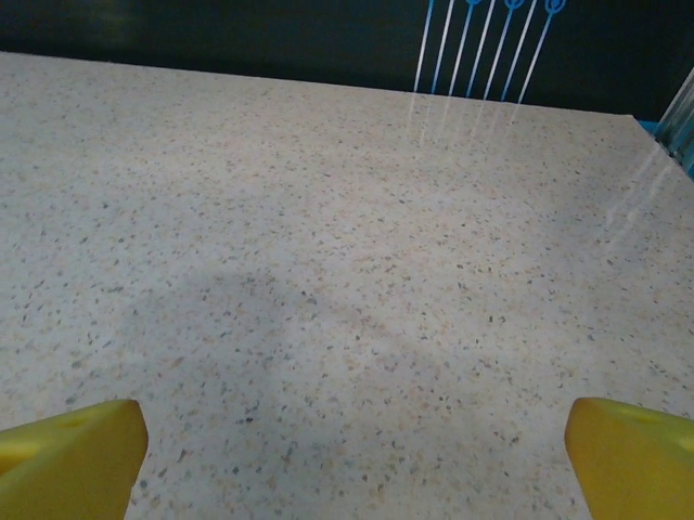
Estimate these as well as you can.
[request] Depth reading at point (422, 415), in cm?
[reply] 18.2 centimetres.
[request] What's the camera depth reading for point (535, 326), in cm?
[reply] 22.2 centimetres.
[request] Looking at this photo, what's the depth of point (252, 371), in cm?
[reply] 19.1 centimetres.
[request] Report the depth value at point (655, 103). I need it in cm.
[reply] 43.7 centimetres.
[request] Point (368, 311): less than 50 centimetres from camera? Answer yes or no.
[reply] Yes.
